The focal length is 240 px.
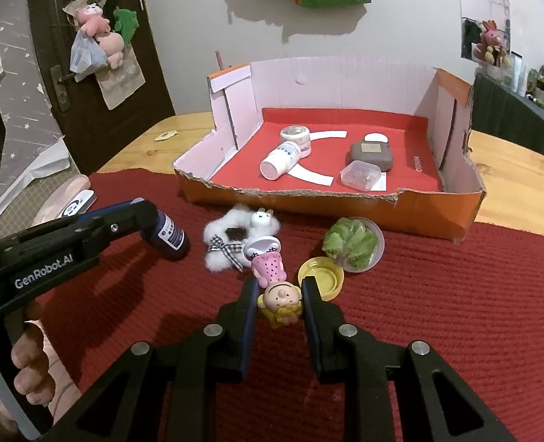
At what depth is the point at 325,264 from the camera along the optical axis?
155 mm

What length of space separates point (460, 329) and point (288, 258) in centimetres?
13.9

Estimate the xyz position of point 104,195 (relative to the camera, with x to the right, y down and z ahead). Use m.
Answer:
(-0.270, -0.041, 0.318)

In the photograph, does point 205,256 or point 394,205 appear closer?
point 394,205

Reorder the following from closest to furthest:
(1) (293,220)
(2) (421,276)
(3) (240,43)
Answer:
(2) (421,276), (1) (293,220), (3) (240,43)

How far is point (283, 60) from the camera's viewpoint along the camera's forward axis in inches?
11.49

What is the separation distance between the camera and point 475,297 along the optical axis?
0.399 ft

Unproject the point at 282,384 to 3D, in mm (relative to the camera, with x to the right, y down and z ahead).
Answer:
(5, 95, 116)

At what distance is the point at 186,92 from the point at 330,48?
0.96 meters

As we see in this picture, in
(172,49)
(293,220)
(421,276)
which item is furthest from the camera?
(172,49)

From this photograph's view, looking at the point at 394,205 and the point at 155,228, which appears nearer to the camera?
the point at 394,205

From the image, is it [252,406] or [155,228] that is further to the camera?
[155,228]

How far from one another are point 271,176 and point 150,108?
1481mm

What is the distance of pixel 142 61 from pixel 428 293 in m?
1.69

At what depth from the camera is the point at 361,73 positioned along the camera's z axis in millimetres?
266

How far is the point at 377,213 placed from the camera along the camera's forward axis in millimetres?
159

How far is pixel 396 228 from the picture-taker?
0.17m

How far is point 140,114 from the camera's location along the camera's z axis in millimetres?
1231

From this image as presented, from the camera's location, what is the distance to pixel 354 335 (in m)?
0.07

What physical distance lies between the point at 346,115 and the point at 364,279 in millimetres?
255

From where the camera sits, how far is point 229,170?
11.06 inches

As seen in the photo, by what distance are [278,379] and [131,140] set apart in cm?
151.4

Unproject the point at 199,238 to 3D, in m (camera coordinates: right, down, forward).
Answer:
(-0.066, 0.016, 0.212)
